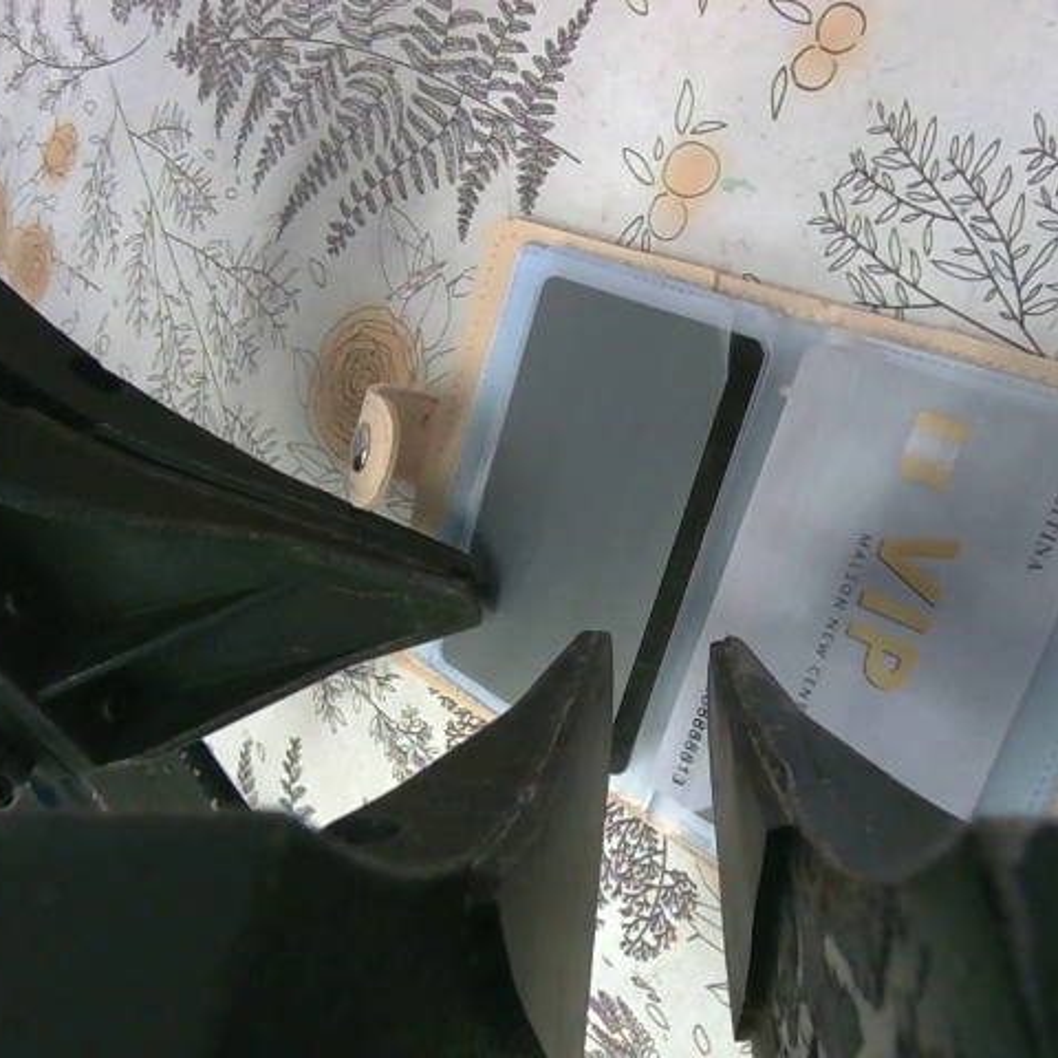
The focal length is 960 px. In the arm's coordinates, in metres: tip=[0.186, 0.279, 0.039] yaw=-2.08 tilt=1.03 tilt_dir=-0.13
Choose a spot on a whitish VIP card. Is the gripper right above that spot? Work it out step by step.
Whitish VIP card: at (931, 497)
Going straight down, the gripper lands at: (758, 645)
Offset right in the image ≈ 0.036 m
Offset up in the image ≈ 0.024 m
Image right, in the arm's axes = (cos(yaw), sin(yaw)) = (cos(-2.08), sin(-2.08)) = (-0.487, -0.873)
Image up, in the arm's axes = (-sin(yaw), cos(yaw)) = (0.873, -0.487)
Move = offset right × image right + offset up × image up = 0.036 × (-0.487, -0.873) + 0.024 × (0.873, -0.487) = (0.003, -0.043) m
Goal = tip + move = (0.186, 0.279) + (0.003, -0.043) = (0.189, 0.236) m
Length of the move = √(0.003² + (-0.043)²) = 0.043 m
Lined up (within 0.02 m)? 0.043 ≥ 0.02, so no
